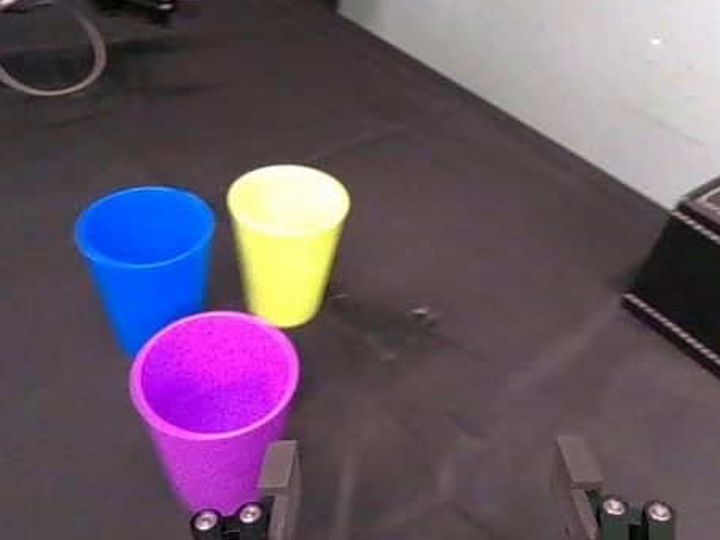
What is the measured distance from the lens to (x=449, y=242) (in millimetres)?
469

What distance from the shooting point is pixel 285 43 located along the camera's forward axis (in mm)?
697

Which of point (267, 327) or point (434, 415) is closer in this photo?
point (267, 327)

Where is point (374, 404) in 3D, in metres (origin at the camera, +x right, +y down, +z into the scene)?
(0.008, 0.075, 0.352)

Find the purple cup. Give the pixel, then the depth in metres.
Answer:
(216, 399), 0.309 metres

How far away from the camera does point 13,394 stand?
0.330 meters

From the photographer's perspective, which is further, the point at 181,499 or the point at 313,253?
the point at 313,253

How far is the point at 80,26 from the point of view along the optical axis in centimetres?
66.1

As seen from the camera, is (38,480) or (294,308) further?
(294,308)

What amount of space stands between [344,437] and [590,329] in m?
0.191

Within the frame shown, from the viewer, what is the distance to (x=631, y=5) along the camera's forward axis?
75.0 cm

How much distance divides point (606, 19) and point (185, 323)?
73.0cm

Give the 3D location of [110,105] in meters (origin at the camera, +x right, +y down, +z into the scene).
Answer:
(-0.218, -0.144, 0.551)

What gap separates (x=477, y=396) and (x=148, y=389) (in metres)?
0.189

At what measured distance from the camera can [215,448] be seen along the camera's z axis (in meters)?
0.237

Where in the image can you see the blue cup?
(145,262)

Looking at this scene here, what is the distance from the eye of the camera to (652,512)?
0.147 m

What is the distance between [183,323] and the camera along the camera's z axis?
0.272m

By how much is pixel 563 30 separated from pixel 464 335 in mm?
611
